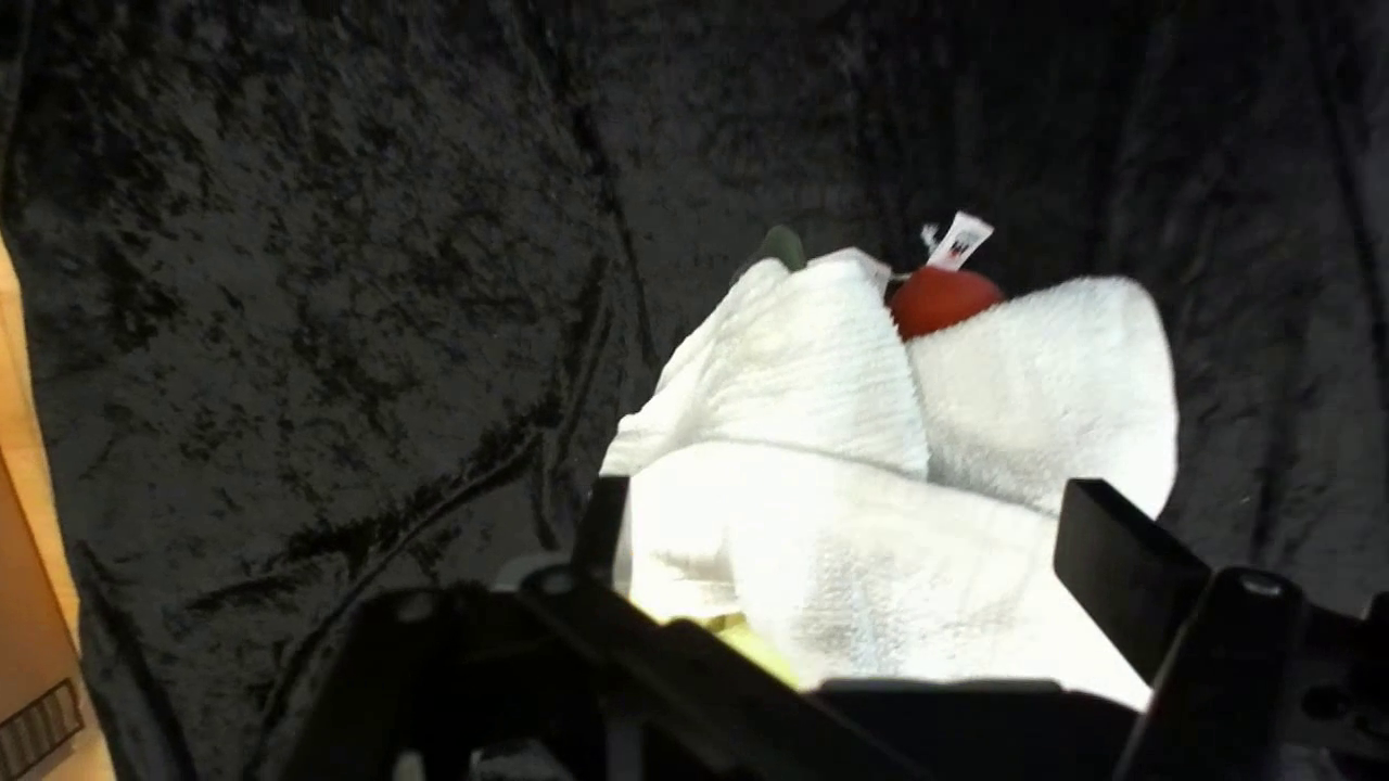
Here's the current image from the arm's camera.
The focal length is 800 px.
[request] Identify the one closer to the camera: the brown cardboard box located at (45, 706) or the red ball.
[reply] It looks like the red ball is nearer.
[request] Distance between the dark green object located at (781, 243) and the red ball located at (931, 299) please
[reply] Straight line: 3.1 in.
